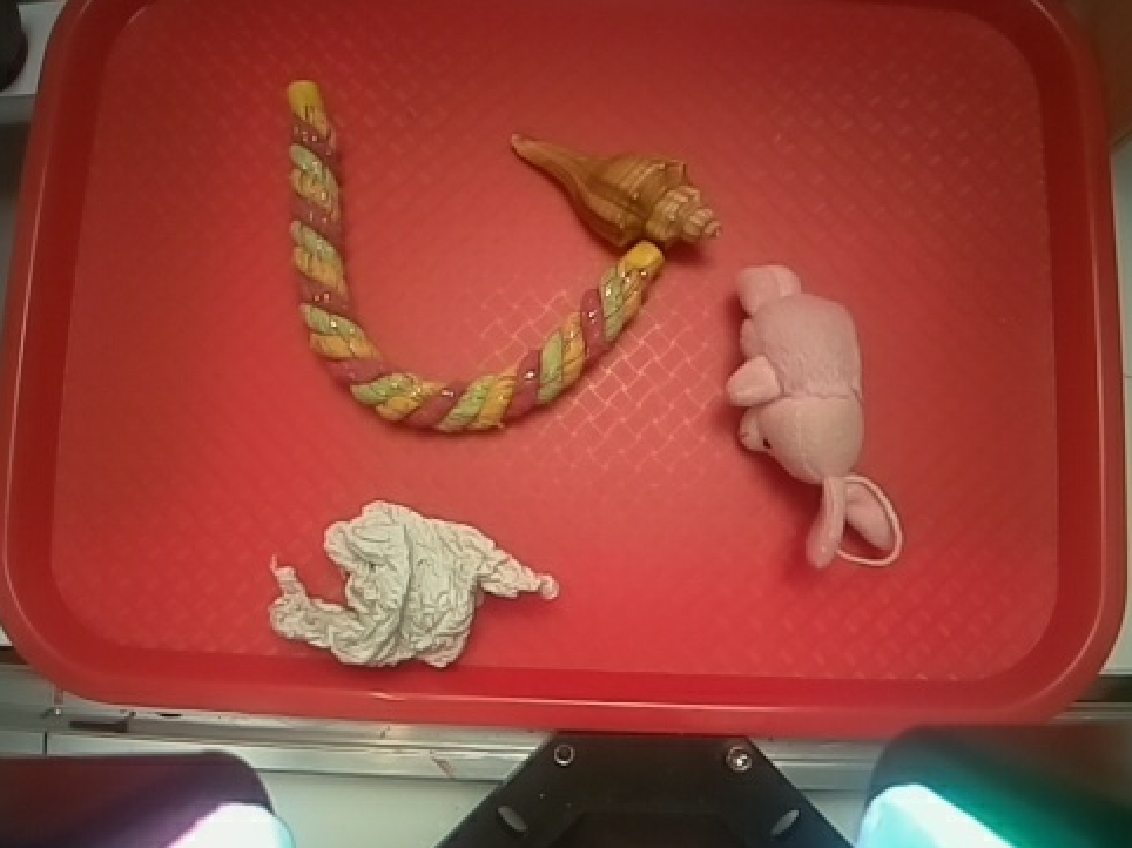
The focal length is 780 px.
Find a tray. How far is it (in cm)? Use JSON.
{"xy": [879, 109], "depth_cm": 29.3}
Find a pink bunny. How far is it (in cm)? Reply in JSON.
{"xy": [794, 386], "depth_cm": 25.4}
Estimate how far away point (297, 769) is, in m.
0.283
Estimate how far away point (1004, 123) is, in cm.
29.2
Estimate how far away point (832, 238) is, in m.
0.289
